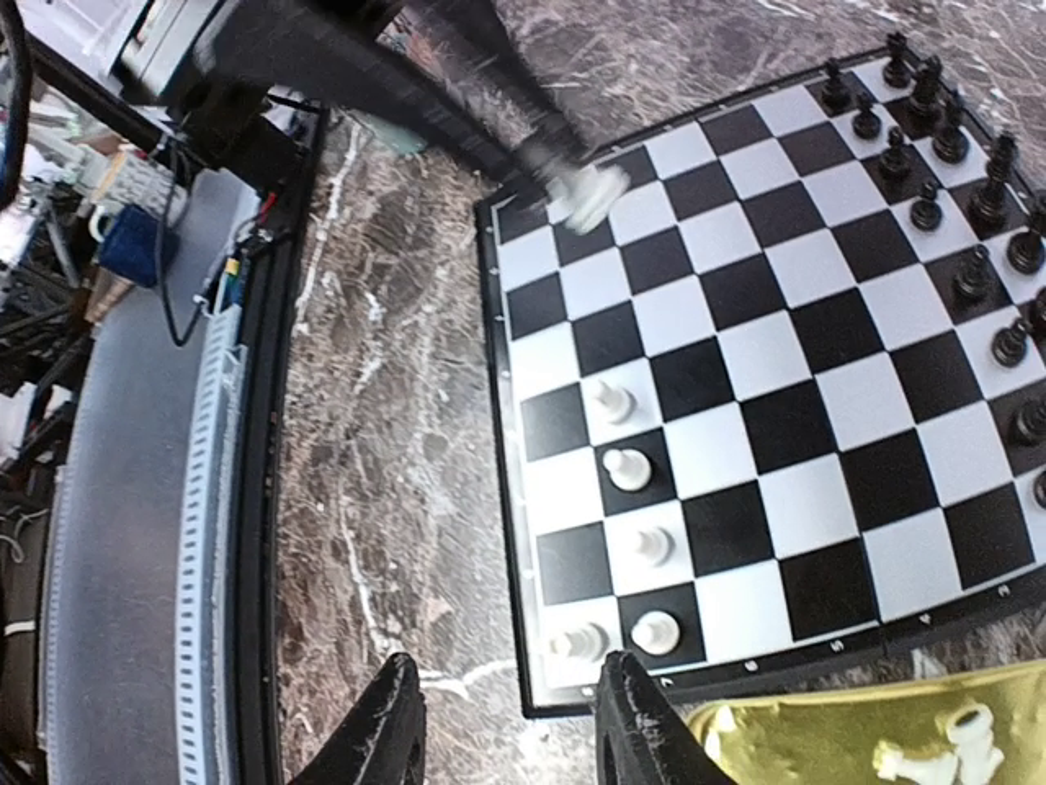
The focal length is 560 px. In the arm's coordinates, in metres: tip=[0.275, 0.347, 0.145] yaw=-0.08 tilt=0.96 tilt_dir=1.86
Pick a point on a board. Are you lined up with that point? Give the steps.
Board: pixel (840, 497)
Where the gripper would land, going straight down: (656, 650)
Gap right in the image: about 0.074 m
Gap up in the image: about 0.047 m
Image right, in the arm's axes = (cos(yaw), sin(yaw)) = (cos(-0.08), sin(-0.08)) = (0.997, -0.080)
Image up, in the arm's axes = (-sin(yaw), cos(yaw)) = (0.080, 0.997)
Move = gap right * image right + gap up * image up = 0.074 * (0.997, -0.080) + 0.047 * (0.080, 0.997) = (0.078, 0.041) m
New position = tip + move = (0.275, 0.347) + (0.078, 0.041) = (0.353, 0.388) m
Distance to move = sqrt(0.078^2 + 0.041^2) = 0.088 m
Lined up (within 0.02 m)? 0.088 >= 0.02, so no
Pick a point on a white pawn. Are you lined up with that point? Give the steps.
White pawn: pixel (630, 470)
Where the gripper would land, going straight down: (656, 650)
Gap right in the image: about -0.005 m
Gap up in the image: about 0.071 m
Image right, in the arm's axes = (cos(yaw), sin(yaw)) = (cos(-0.08), sin(-0.08)) = (0.997, -0.080)
Image up, in the arm's axes = (-sin(yaw), cos(yaw)) = (0.080, 0.997)
Move = gap right * image right + gap up * image up = -0.005 * (0.997, -0.080) + 0.071 * (0.080, 0.997) = (0.001, 0.071) m
New position = tip + move = (0.275, 0.347) + (0.001, 0.071) = (0.276, 0.418) m
Distance to move = sqrt(0.001^2 + 0.071^2) = 0.071 m
Lined up (within 0.02 m)? 0.071 >= 0.02, so no
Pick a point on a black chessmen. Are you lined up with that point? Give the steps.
Black chessmen: pixel (867, 121)
Where the gripper would land, going straight down: (656, 650)
Gap right in the image: about 0.138 m
Gap up in the image: about 0.213 m
Image right, in the arm's axes = (cos(yaw), sin(yaw)) = (cos(-0.08), sin(-0.08)) = (0.997, -0.080)
Image up, in the arm's axes = (-sin(yaw), cos(yaw)) = (0.080, 0.997)
Move = gap right * image right + gap up * image up = 0.138 * (0.997, -0.080) + 0.213 * (0.080, 0.997) = (0.155, 0.201) m
New position = tip + move = (0.275, 0.347) + (0.155, 0.201) = (0.430, 0.548) m
Distance to move = sqrt(0.155^2 + 0.201^2) = 0.254 m
Lined up (within 0.02 m)? 0.254 >= 0.02, so no
